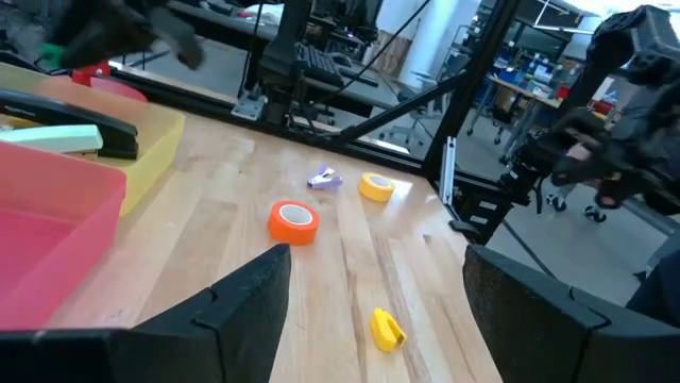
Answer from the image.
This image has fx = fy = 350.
Input: In a straight line, how far is the pale green stapler at x=54, y=138 from the fingertips? Roughly is fine. Reply in plain English.
Output: Something like 40 cm.
